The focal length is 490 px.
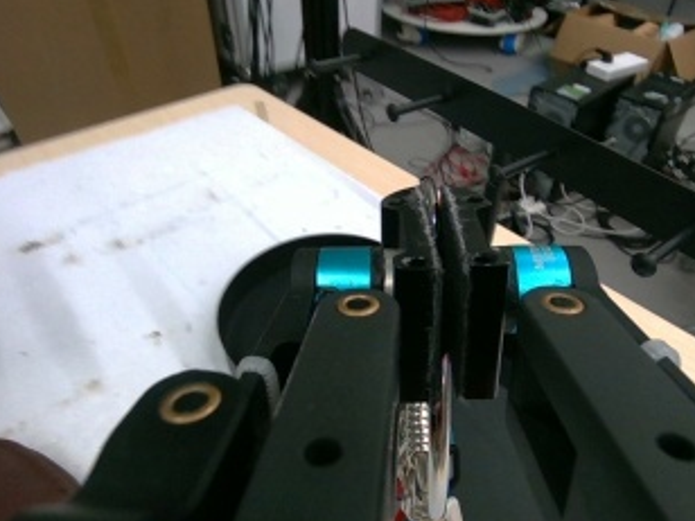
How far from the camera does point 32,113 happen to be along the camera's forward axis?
167.8cm

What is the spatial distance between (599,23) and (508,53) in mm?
552

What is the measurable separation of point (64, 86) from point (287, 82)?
2.492 feet

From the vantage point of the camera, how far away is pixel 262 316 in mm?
380

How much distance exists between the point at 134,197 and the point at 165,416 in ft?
1.60

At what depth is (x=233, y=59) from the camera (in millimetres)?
1992

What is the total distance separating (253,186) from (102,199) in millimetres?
144

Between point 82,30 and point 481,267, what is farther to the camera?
point 82,30

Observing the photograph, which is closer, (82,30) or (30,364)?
(30,364)

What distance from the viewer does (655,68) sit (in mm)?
1948

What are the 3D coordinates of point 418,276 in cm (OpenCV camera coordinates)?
(1.2, 0.3, 8.3)

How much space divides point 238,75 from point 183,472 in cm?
212.7

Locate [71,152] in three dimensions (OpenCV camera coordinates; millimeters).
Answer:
(-319, -126, 597)

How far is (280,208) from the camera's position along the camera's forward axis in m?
0.48

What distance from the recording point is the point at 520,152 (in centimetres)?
22.9

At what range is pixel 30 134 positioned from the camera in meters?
1.71

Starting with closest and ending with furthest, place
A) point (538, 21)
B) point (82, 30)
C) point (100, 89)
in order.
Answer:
point (82, 30), point (100, 89), point (538, 21)

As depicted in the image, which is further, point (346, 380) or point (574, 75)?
point (574, 75)

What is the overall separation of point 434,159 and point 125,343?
5.220ft

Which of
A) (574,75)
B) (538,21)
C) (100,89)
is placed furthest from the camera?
(538,21)

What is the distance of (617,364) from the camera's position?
0.06 meters

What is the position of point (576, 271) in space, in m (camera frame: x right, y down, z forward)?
(0.042, 0.002, 0.087)

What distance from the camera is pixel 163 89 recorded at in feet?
6.17
